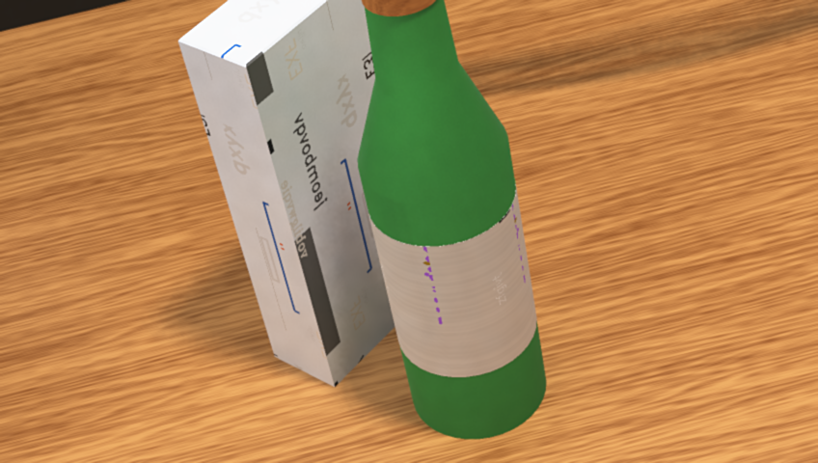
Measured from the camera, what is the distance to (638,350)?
77.9 centimetres

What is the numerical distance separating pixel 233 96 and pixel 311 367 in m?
0.157

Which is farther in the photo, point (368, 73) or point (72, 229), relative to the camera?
point (72, 229)

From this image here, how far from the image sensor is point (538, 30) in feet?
3.167

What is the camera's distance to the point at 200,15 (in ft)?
3.374

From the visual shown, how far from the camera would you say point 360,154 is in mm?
682

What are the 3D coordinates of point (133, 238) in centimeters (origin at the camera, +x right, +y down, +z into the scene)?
(-14.0, 0.4, 89.0)

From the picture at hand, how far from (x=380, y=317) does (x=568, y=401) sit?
97 mm

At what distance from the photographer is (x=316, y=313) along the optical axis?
2.495ft

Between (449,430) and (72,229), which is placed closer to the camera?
(449,430)

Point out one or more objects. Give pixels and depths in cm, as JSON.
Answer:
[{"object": "box", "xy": [296, 170], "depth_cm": 71.5}]

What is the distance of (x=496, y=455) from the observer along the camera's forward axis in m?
0.747

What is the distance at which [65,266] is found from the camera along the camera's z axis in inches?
34.74

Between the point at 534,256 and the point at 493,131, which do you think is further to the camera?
the point at 534,256

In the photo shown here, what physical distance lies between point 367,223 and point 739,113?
0.747 ft

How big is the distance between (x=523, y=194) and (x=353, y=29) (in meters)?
0.185

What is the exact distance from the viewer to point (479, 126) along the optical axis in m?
0.663

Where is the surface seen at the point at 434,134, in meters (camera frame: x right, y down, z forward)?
(0.010, -0.036, 0.654)
